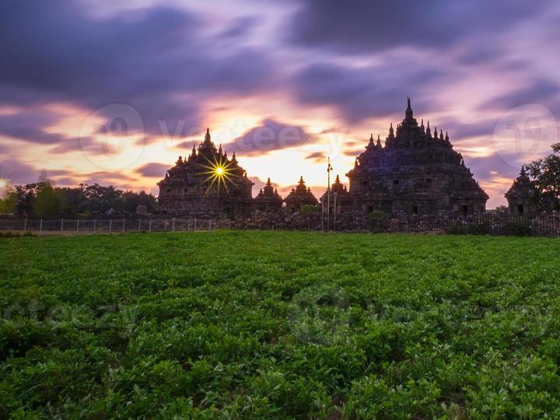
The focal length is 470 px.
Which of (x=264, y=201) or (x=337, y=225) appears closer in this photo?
(x=337, y=225)

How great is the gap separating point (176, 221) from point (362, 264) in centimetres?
3572

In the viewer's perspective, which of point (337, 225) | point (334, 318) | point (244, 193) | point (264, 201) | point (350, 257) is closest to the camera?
point (334, 318)

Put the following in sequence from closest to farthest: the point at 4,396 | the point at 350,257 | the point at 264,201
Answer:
the point at 4,396 → the point at 350,257 → the point at 264,201

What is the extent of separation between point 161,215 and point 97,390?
166 feet

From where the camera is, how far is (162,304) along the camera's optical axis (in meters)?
8.33

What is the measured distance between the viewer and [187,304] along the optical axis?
8541 mm

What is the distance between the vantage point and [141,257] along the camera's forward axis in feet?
52.3

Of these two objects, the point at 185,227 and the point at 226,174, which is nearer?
the point at 185,227

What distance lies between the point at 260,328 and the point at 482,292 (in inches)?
182

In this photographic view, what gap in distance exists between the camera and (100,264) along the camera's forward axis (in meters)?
14.0

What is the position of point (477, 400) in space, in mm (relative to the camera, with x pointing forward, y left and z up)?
(4083, -1757, -1679)

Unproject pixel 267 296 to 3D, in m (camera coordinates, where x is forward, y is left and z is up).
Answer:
(8.99, 0.11, -1.54)

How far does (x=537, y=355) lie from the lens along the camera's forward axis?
5.17 metres

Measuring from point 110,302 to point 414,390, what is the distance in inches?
236

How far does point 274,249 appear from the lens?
19.3m

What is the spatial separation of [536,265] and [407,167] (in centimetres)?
4187

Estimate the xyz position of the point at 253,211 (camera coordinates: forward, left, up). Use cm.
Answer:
(4843, 214, -6)

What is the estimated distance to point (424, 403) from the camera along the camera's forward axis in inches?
169

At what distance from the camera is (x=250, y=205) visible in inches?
1957

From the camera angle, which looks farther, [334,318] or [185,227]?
[185,227]

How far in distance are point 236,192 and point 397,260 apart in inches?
1792

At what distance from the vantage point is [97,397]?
4.84 metres
